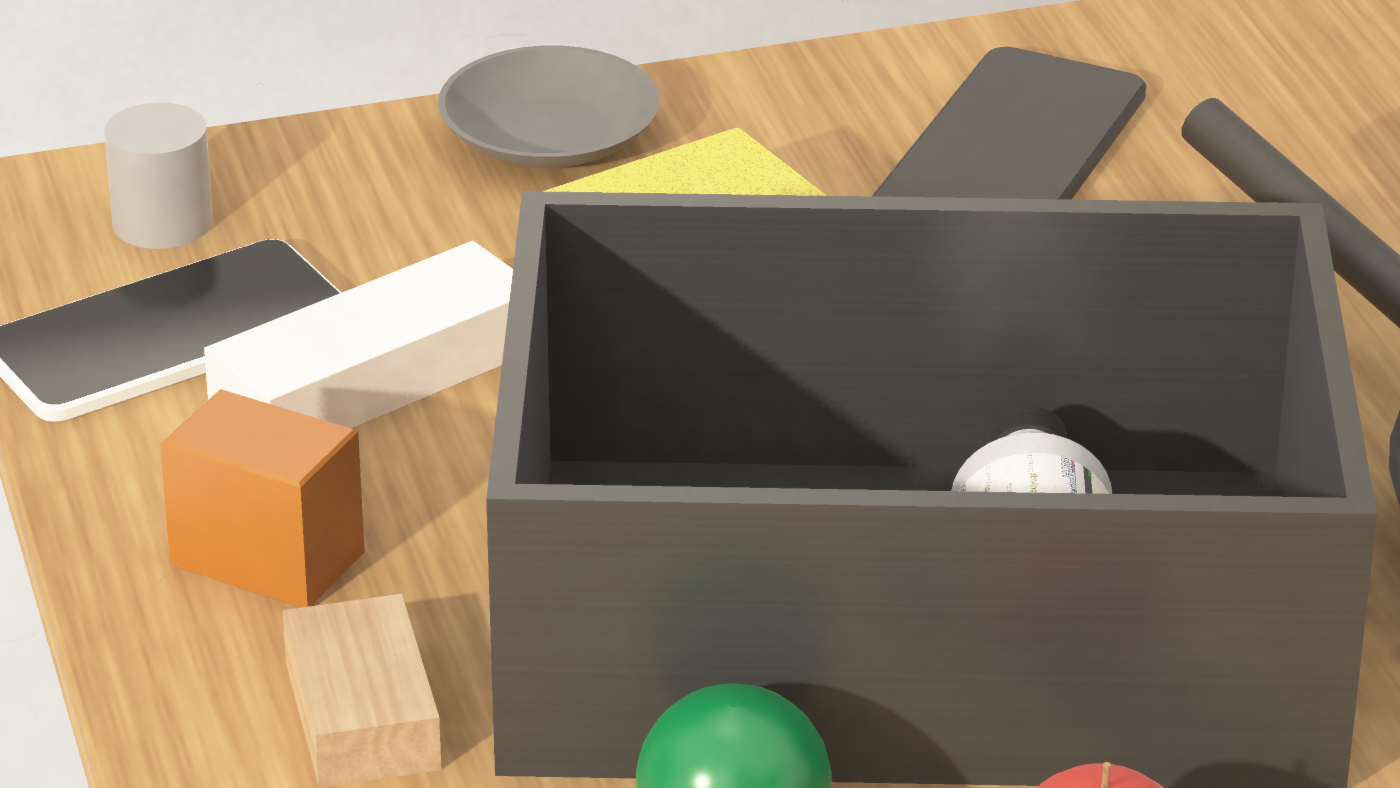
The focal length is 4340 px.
What is the depth value of the cylinder near (159,175)?
Options: 1.80m | 3.13m
1.80m
Answer this for the image: the block near (361,690) closer to the camera than the bowl near (548,105)?
Options: Yes | No
Yes
Quick one: depth of the spot at pixel (672,137)?
Options: 0.47m | 0.95m | 1.90m | 0.24m
1.90m
Which is closest to the camera between the spot at pixel (1241,572) and the spot at pixel (760,15)?
Options: the spot at pixel (760,15) | the spot at pixel (1241,572)
the spot at pixel (1241,572)
